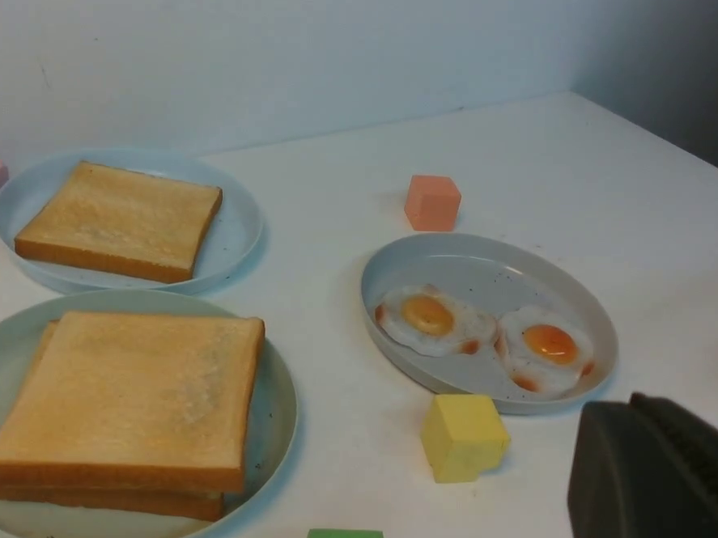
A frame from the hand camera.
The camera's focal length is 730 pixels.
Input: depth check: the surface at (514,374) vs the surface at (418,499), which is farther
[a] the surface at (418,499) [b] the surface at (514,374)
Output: b
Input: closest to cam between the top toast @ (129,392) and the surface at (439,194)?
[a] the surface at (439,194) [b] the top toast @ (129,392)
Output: b
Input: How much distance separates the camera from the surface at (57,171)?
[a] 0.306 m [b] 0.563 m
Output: b
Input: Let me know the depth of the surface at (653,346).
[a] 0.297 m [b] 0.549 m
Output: b
